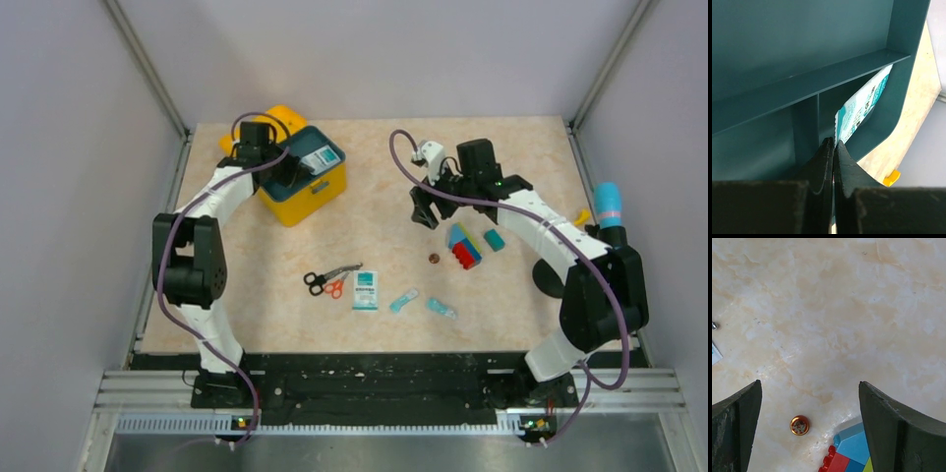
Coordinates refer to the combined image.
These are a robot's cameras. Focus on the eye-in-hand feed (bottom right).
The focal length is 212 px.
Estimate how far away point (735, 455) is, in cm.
9.8
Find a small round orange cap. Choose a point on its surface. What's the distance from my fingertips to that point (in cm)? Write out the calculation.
Where the fingertips would meet: pixel (809, 385), depth ≈ 14.9 cm
Small round orange cap: pixel (798, 425), depth ≈ 28.1 cm
Ahead = object depth − fingertip depth = 28.1 − 14.9 = 13.2 cm
Right of the fingertips ≈ -1.8 cm
Down from the fingertips ≈ 7.1 cm
Straight-line distance = √(ahead² + right² + down²) = √(13.2² + (-1.8)² + 7.1²) = 15.1 cm
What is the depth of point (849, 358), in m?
0.28
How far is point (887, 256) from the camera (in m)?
0.28
